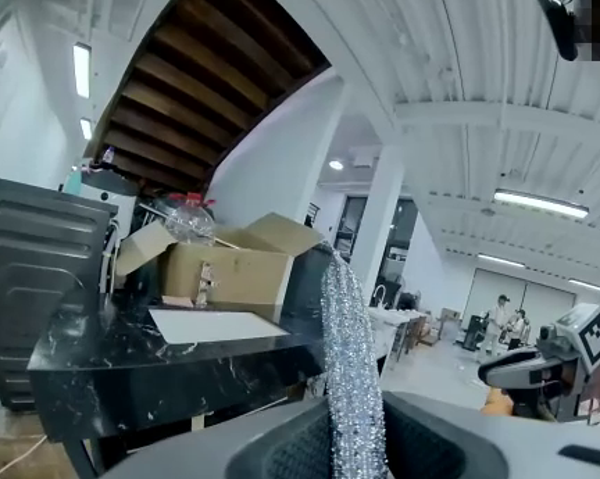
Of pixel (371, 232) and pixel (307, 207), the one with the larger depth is pixel (371, 232).
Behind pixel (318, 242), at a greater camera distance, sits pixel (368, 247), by 0.74 m.
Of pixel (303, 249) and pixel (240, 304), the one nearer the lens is pixel (240, 304).
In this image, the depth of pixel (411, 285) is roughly 3.88 m.
